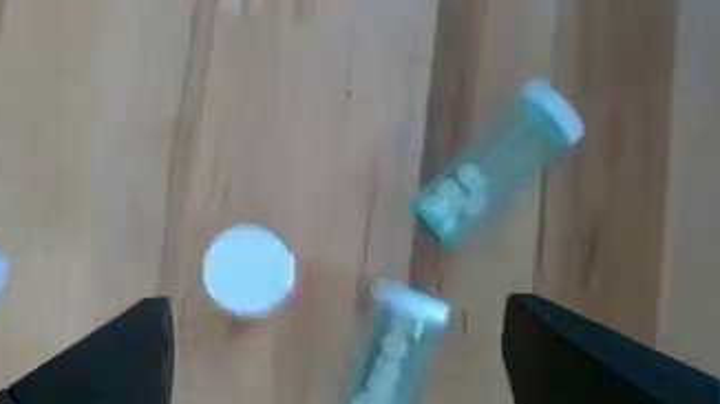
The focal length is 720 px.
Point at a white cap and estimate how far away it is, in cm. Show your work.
Location: (250, 263)
Endpoints: (215, 238), (281, 304)
Span in the image = sqrt((281 - 215)^2 + (304 - 238)^2) = 93 px
True span ≈ 2.9 cm
Distance from the camera = focal length * true span / span in the image = 720 * 2.9 / 93 = 22.5 cm
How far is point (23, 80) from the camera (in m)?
0.300
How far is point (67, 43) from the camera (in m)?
0.300
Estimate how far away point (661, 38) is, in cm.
26.7
